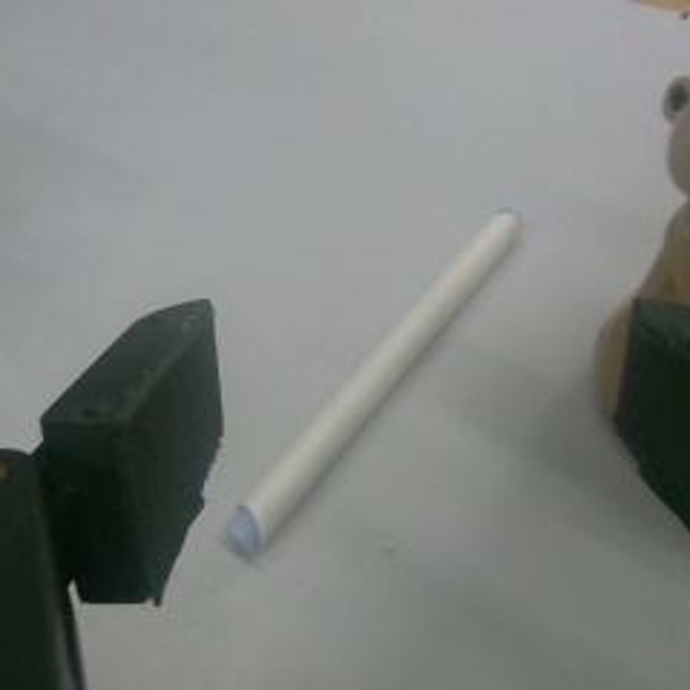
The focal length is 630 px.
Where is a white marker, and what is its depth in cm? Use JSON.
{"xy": [306, 458], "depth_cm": 17.8}
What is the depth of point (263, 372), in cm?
20.4
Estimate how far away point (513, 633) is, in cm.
15.4
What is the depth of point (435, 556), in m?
0.17
